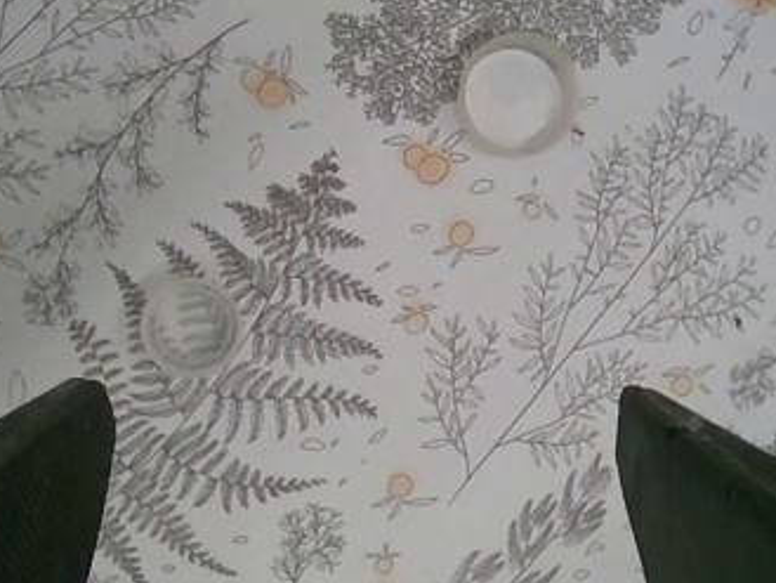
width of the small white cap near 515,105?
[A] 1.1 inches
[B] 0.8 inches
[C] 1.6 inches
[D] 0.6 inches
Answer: C
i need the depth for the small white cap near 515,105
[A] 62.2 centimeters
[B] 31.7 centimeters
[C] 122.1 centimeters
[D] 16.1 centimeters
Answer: B
